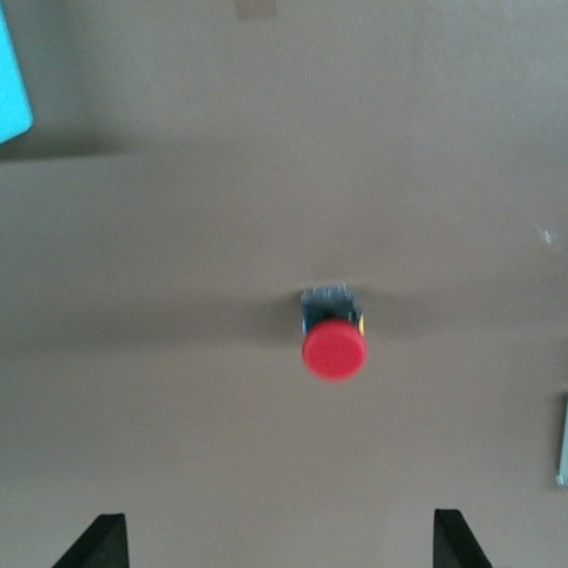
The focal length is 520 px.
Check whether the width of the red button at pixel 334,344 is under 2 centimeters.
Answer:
No.
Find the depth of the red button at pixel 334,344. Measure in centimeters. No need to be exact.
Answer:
31
